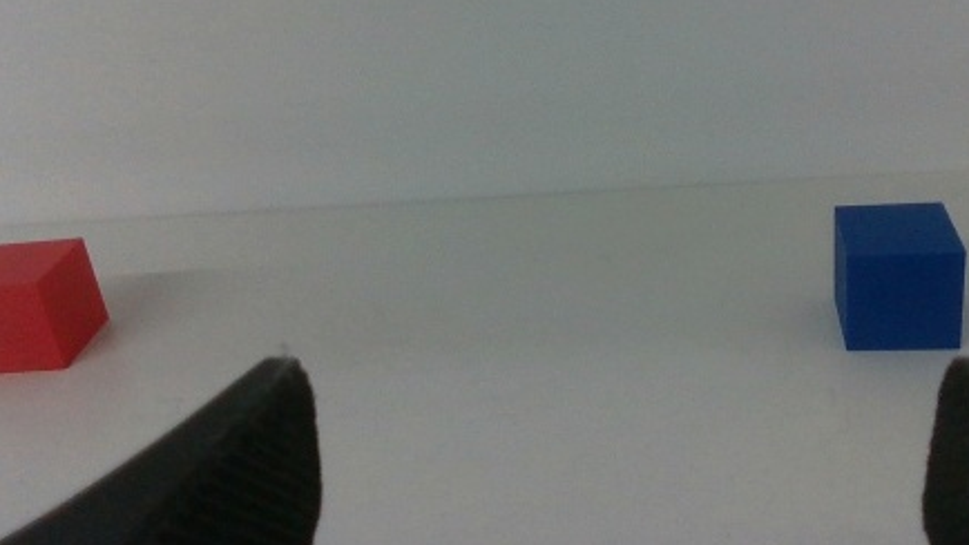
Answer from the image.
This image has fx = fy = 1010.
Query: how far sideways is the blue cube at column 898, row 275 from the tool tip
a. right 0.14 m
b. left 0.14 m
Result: a. right 0.14 m
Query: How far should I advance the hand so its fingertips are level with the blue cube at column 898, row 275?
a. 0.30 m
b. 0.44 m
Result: a. 0.30 m
